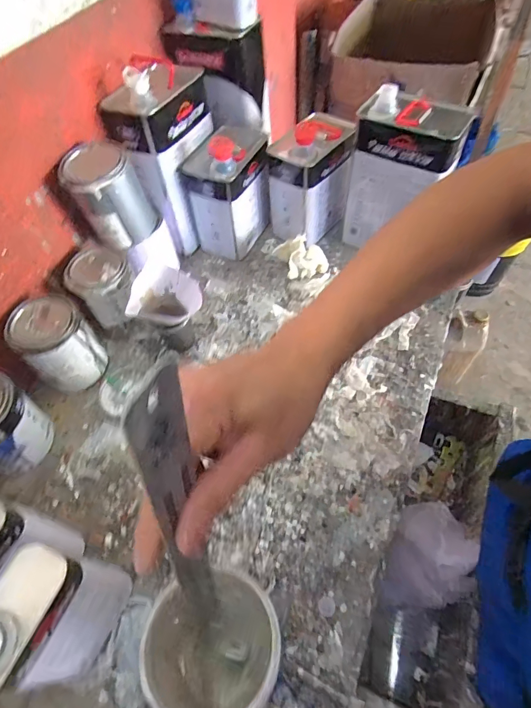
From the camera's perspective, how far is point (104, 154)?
65.1 cm

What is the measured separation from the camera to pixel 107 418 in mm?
661

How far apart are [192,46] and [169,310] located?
0.486 metres

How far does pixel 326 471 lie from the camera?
23.16 inches

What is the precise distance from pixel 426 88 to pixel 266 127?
47.6 centimetres

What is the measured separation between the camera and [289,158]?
2.400 feet

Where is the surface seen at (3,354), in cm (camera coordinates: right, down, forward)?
(-41.0, 0.0, 64.1)

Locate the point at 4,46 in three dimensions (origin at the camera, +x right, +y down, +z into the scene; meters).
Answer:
(-0.333, -0.393, 0.523)

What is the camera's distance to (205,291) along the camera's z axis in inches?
31.74

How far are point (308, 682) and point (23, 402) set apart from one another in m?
0.516

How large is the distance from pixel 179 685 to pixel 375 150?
2.466 feet

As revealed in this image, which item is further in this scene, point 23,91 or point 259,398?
point 23,91

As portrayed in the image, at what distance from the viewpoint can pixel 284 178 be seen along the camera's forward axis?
30.66 inches

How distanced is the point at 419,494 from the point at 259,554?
39.3 centimetres

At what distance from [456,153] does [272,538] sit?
2.116ft

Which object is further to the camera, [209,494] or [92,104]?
[92,104]

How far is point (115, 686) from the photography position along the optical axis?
18.72 inches

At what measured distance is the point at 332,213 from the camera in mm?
826

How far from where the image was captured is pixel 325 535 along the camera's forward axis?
1.774ft

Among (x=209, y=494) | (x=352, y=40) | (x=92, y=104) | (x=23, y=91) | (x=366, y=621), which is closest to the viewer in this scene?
(x=209, y=494)

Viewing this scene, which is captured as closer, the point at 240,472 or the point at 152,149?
the point at 240,472

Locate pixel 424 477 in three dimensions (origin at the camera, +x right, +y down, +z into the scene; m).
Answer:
(0.308, 0.241, 0.797)

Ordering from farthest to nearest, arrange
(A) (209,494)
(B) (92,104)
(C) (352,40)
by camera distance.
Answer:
(C) (352,40) → (B) (92,104) → (A) (209,494)
